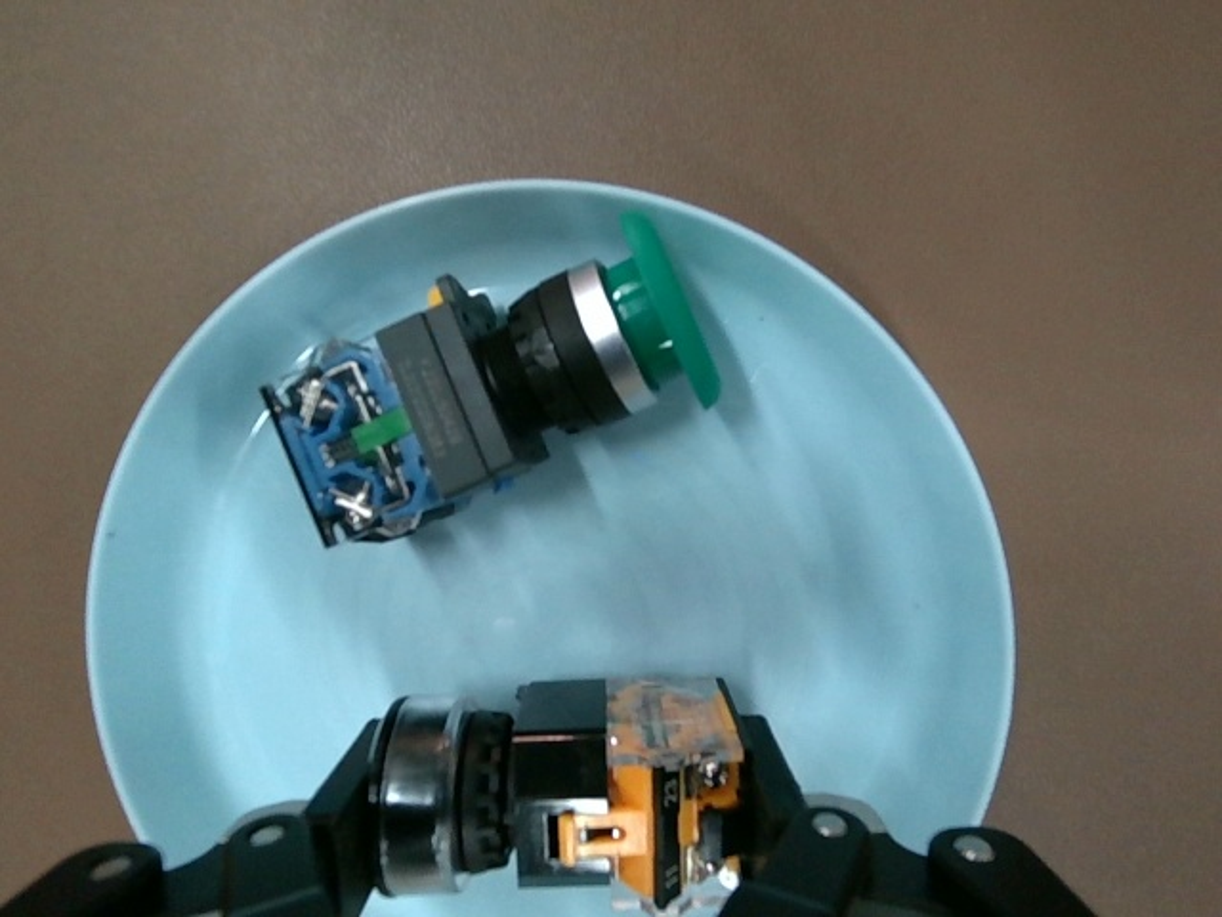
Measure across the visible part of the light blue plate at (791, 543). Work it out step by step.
Real span ~ 17.5 cm
Edges: (98, 528), (988, 505)
Apparent span = sqrt((988 - 98)**2 + (528 - 505)**2) = 890 px
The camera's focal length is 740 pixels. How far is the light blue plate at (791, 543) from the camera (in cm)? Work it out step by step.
Distance = focal length * real span / apparent span = 740 * 17.5 / 890 = 14.6 cm
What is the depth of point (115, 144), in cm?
16.4
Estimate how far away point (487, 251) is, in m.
0.149
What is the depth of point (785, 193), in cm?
15.3
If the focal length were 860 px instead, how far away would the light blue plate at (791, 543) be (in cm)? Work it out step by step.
Distance = focal length * real span / apparent span = 860 * 17.5 / 890 = 16.9 cm
